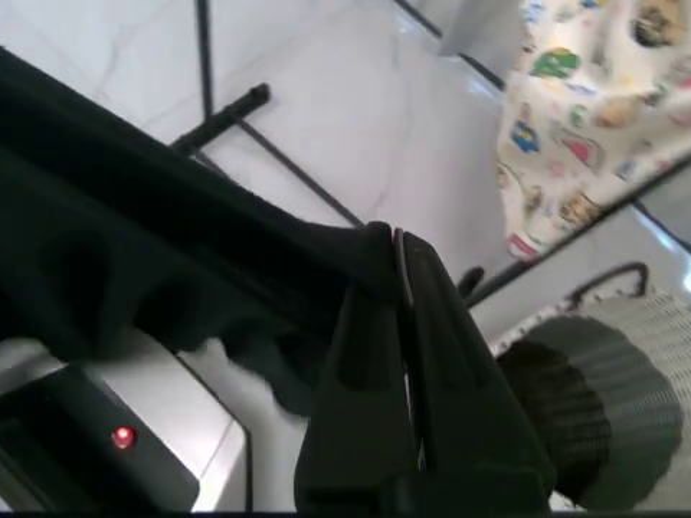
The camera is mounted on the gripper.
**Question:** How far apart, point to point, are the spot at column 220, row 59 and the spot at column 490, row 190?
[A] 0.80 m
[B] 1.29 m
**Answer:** [A] 0.80 m

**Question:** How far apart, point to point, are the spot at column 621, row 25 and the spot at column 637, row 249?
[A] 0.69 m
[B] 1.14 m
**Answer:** [B] 1.14 m

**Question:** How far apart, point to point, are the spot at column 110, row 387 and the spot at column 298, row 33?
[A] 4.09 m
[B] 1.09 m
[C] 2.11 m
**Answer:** [B] 1.09 m

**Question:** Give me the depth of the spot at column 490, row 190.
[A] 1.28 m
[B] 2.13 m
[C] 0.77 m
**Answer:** [A] 1.28 m

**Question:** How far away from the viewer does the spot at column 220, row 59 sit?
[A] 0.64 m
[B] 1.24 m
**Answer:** [B] 1.24 m

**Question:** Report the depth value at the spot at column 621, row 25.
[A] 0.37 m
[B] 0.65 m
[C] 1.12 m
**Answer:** [A] 0.37 m

